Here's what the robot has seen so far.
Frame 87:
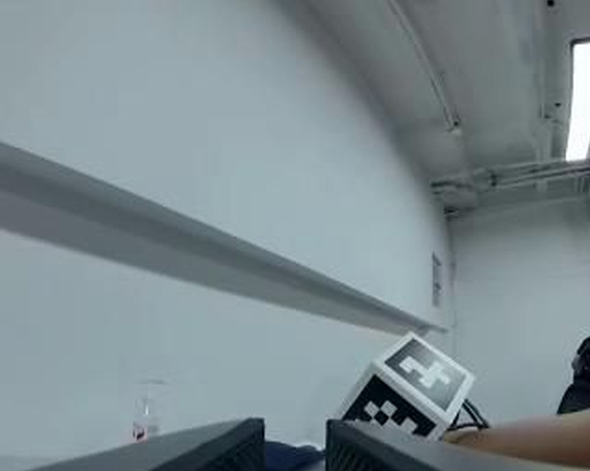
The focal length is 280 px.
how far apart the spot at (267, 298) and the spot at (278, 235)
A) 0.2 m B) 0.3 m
B
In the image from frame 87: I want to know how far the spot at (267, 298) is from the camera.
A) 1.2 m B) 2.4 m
A
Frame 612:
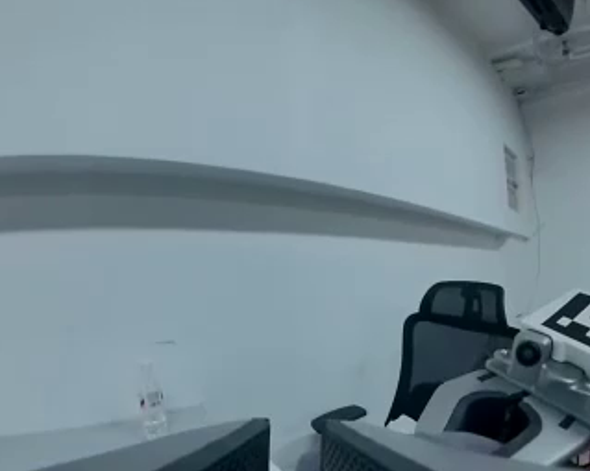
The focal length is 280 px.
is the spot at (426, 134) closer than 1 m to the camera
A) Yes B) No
B
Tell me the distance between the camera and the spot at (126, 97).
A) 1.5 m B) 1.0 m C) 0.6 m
C
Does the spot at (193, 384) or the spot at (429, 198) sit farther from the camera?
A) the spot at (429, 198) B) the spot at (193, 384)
A
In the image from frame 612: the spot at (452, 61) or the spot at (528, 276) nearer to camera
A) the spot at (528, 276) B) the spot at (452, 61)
B
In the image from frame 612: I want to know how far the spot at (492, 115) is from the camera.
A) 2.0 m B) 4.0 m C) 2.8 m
A
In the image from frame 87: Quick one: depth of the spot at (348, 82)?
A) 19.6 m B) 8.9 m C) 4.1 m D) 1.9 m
D
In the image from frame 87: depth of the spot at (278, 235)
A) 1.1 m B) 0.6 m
A
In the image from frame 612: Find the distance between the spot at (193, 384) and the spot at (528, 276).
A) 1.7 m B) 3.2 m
B
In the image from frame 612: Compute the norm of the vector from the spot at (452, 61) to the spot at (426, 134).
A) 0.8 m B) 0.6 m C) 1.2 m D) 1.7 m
A
